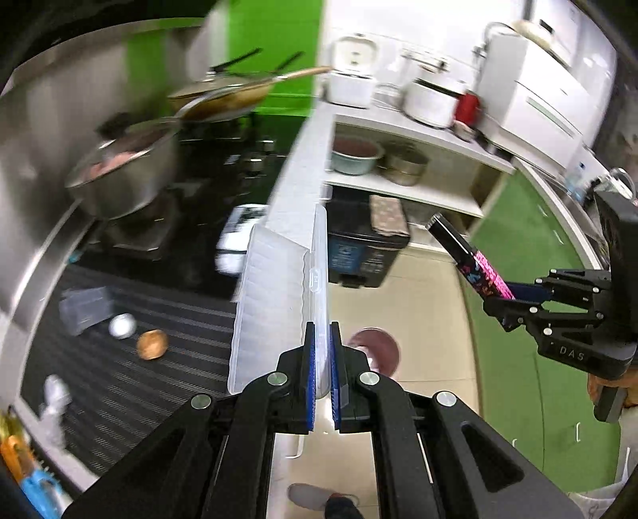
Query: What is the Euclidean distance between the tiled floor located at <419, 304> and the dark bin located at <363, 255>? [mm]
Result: 458 millimeters
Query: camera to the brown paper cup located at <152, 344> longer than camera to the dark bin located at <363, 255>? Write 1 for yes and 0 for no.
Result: 0
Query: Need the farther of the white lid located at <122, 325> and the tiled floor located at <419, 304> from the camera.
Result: the tiled floor
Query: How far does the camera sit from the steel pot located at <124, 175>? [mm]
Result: 233 millimeters
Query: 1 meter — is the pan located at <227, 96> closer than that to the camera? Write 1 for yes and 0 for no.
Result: 1
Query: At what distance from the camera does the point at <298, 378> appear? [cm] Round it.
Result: 8 centimeters
